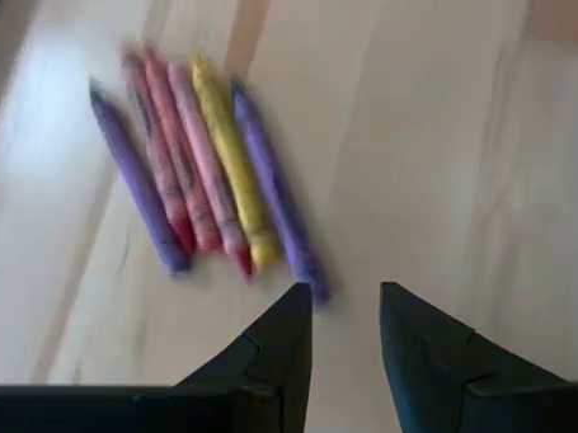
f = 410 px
Query: What planar nudge makes the fingers point straight at the yellow crayon at x=264, y=248?
Result: 0.026 metres left and 0.002 metres up.
Query: which way to nudge the arm for the red crayon at x=208, y=239, left or right
Result: Left.
Query: Should the end effector go left or right so it's aligned with the purple crayon at x=174, y=259?
Result: Left.
